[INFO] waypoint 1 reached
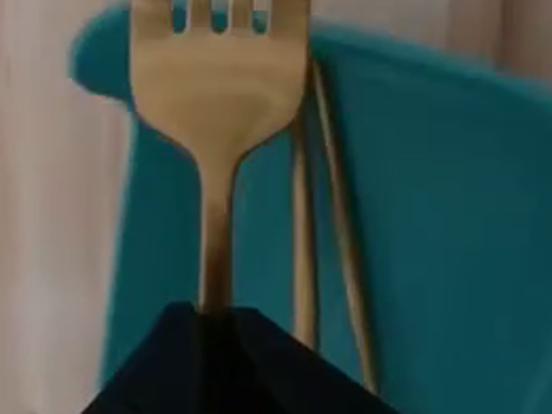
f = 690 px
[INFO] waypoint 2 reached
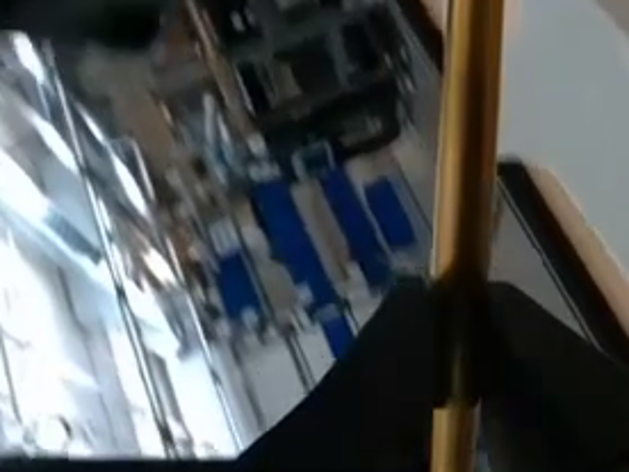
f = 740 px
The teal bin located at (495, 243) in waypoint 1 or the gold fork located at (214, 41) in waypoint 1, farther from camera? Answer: teal bin
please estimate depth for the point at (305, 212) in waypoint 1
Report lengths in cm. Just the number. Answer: 23.4
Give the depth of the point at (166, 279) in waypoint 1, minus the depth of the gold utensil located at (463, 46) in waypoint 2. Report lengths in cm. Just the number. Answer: 15.4
